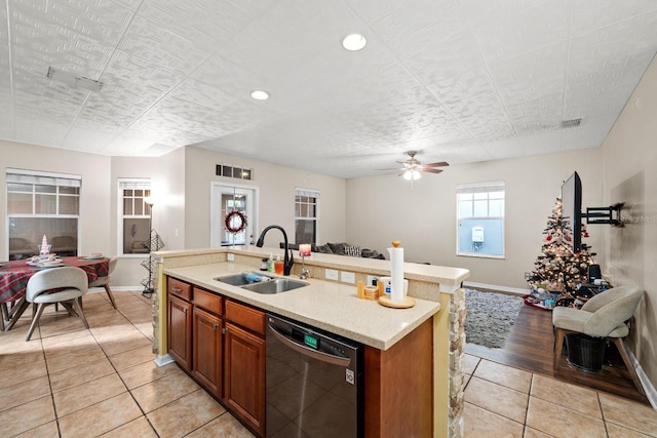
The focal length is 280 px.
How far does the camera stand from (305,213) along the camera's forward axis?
284 inches

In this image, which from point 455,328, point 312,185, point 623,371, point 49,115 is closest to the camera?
point 455,328

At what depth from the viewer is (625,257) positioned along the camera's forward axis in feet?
9.99

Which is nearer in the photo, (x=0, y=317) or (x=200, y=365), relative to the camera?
(x=200, y=365)

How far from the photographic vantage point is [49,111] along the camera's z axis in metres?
3.27

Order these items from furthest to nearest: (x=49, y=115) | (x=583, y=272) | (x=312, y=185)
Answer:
(x=312, y=185), (x=583, y=272), (x=49, y=115)

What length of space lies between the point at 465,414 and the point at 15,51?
4.35 metres

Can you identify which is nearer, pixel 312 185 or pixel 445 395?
pixel 445 395

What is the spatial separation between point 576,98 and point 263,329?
373cm

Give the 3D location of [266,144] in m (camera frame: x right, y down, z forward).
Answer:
(-1.04, -1.26, 4.69)

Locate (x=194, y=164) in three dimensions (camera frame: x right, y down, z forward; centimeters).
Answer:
(-236, -96, 493)

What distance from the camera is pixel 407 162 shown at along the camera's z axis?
5.10 m

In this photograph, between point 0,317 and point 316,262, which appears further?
point 0,317

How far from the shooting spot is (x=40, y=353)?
2.93 meters

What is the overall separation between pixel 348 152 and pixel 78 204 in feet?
16.5

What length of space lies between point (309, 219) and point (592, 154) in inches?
225

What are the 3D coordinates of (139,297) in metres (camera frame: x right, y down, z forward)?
(-3.33, 1.39, 4.93)

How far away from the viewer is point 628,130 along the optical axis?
299 cm

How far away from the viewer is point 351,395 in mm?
1258

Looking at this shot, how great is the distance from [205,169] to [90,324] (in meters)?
2.84

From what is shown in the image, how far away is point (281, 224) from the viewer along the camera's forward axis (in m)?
6.43

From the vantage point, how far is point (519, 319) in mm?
3988

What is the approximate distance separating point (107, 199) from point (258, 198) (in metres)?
2.81
